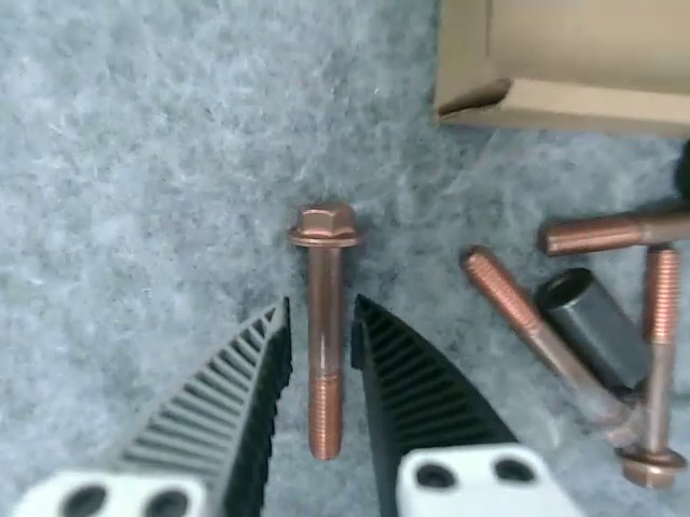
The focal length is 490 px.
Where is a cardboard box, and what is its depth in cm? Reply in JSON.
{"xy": [595, 65], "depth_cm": 13.5}
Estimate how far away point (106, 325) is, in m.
0.134
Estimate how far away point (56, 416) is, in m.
0.136
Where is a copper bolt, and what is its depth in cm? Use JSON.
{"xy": [325, 231], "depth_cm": 12.1}
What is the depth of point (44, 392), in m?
0.135
